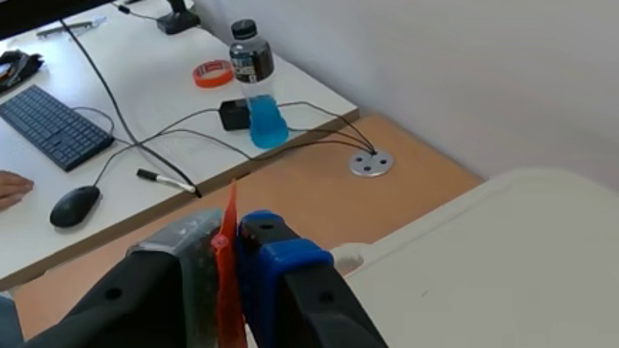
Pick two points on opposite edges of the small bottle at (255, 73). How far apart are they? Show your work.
True span ≈ 23.5 cm
Endpoints: (242, 20), (274, 147)
Apparent span = √((274 − 242)² + (147 − 20)²) = 131 px
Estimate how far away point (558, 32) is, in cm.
62.9
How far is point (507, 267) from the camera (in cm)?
45.8
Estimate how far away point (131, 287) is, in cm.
9.3
